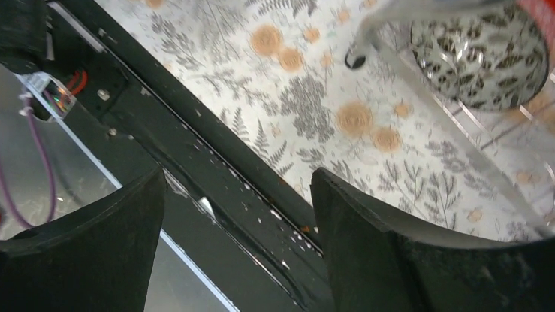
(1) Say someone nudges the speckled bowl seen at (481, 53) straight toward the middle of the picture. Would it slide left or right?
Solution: Left.
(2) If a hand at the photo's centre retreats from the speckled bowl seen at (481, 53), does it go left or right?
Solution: Left.
